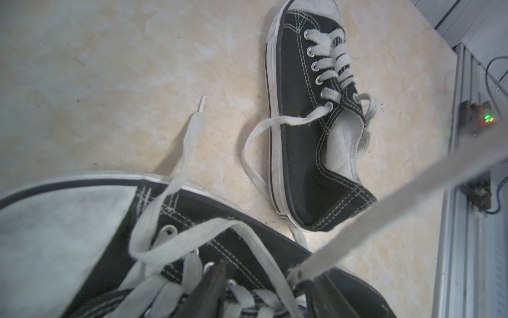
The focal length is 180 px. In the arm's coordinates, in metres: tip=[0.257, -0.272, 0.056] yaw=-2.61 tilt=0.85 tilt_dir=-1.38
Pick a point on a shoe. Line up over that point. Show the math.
Shoe: pixel (318, 122)
Where the gripper would land: (248, 262)
Gap right in the picture ≈ 0.063 m
Gap up in the picture ≈ 0.106 m
Picture right, in the arm's axes = (cos(yaw), sin(yaw)) = (cos(-2.61), sin(-2.61)) = (-0.862, -0.507)
Picture up, in the arm's axes = (-sin(yaw), cos(yaw)) = (0.507, -0.862)
Move = gap right * picture right + gap up * picture up = 0.063 * (-0.862, -0.507) + 0.106 * (0.507, -0.862) = (-0.001, -0.123) m
Goal = tip + move = (0.257, -0.272) + (-0.001, -0.123) = (0.256, -0.395) m
Length of the move = sqrt((-0.001)^2 + (-0.123)^2) = 0.123 m
Already lined up (within 0.02 m)? 0.123 >= 0.02, so no
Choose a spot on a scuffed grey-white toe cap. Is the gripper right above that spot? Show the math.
Scuffed grey-white toe cap: pixel (323, 10)
Where the gripper would land: (248, 262)
Gap right in the picture ≈ 0.070 m
Gap up in the picture ≈ 0.219 m
Picture right, in the arm's axes = (cos(yaw), sin(yaw)) = (cos(-2.61), sin(-2.61)) = (-0.862, -0.507)
Picture up, in the arm's axes = (-sin(yaw), cos(yaw)) = (0.507, -0.862)
Move = gap right * picture right + gap up * picture up = 0.070 * (-0.862, -0.507) + 0.219 * (0.507, -0.862) = (0.051, -0.224) m
Goal = tip + move = (0.257, -0.272) + (0.051, -0.224) = (0.308, -0.496) m
Length of the move = sqrt(0.051^2 + (-0.224)^2) = 0.230 m
Lined up (within 0.02 m)? 0.230 >= 0.02, so no
